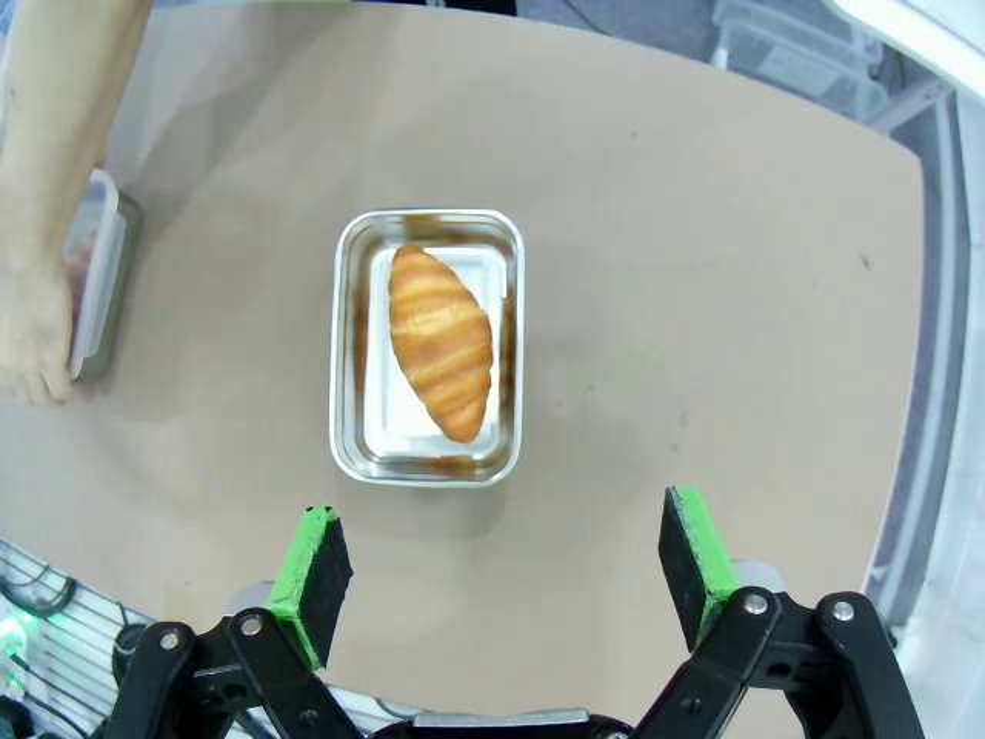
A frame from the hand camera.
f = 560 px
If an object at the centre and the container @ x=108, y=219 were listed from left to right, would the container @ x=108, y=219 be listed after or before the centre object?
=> Before.
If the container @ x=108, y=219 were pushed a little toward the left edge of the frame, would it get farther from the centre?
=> Yes.
